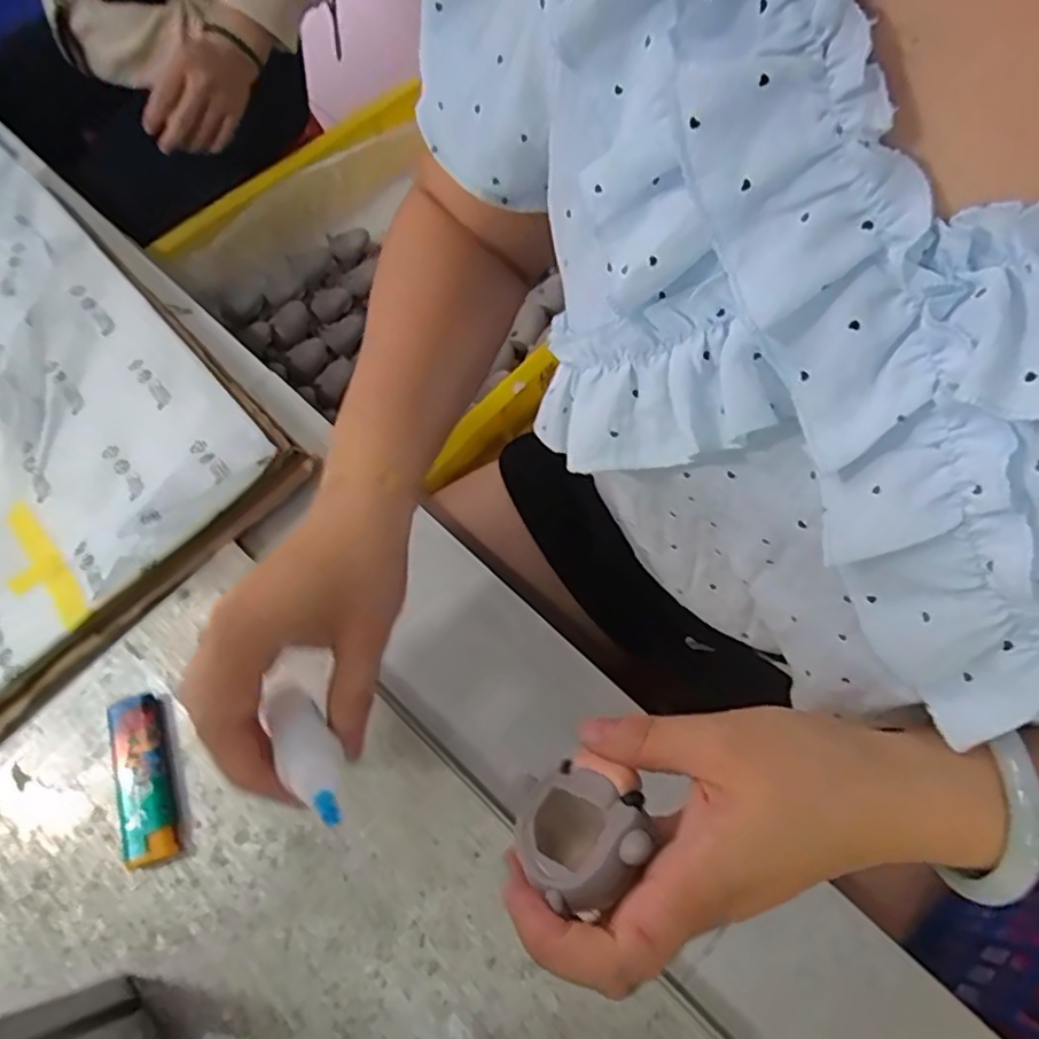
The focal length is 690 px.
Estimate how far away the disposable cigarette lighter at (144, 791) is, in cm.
33.1
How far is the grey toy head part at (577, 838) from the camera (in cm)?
23.1
